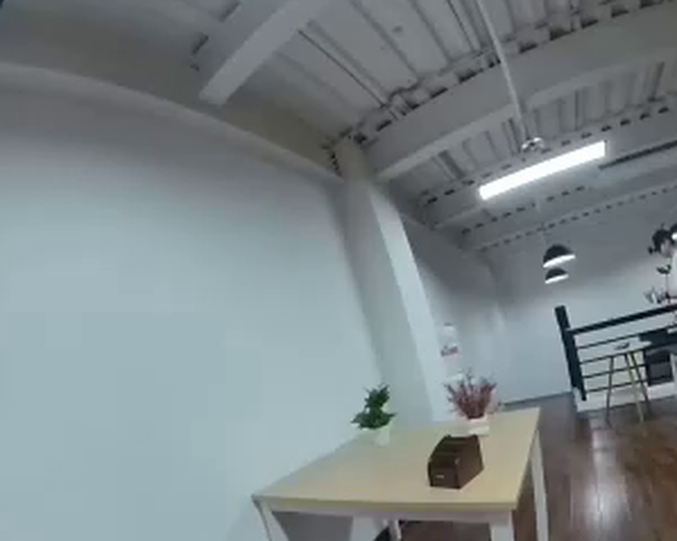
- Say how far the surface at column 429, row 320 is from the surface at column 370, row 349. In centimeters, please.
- 67.2 centimeters
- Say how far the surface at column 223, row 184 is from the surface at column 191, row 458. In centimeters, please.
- 136.7 centimeters
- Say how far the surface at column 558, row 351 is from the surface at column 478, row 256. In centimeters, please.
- 224.8 centimeters
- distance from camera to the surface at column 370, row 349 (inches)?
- 93.5 inches
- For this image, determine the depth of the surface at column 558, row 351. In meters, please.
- 5.611 meters
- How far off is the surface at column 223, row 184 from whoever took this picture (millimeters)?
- 1798 millimeters
